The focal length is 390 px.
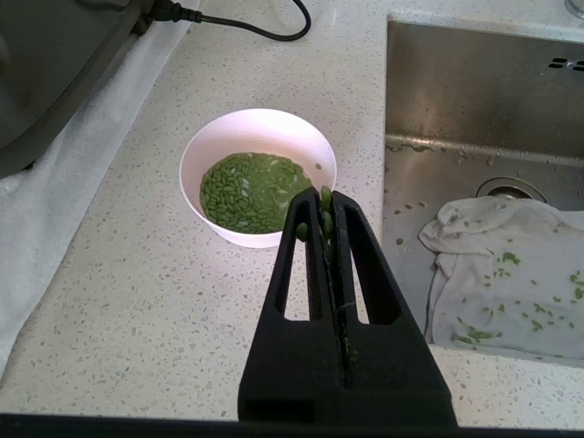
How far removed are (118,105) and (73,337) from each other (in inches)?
8.60

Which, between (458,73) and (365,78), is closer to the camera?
(365,78)

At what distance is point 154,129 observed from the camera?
373 millimetres

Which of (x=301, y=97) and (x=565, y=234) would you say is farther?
(x=565, y=234)

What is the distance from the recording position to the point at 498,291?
50.7 centimetres

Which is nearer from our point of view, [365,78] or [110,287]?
[110,287]

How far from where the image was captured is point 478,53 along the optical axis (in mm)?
507

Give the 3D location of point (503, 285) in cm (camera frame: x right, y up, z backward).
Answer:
(27.2, -8.5, -51.1)

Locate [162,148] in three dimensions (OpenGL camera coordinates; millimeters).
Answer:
(-120, 65, -362)

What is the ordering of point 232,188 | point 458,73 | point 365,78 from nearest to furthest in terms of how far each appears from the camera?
point 232,188 < point 365,78 < point 458,73

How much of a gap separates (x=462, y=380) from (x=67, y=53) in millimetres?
361

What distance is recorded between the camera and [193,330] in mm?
282

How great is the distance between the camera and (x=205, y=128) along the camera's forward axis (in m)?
0.314

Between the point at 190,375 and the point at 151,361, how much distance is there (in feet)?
0.095

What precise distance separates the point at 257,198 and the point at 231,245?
0.044 metres

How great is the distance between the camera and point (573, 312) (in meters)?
0.505

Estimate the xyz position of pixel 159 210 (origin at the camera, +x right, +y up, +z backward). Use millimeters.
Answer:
(-112, 7, -328)

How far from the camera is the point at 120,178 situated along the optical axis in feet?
1.129

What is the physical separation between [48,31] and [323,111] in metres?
0.233

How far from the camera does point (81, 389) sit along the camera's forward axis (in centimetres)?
25.9

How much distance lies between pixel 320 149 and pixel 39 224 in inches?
9.06

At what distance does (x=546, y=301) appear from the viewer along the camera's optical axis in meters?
0.507

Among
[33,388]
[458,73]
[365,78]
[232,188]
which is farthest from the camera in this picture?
[458,73]
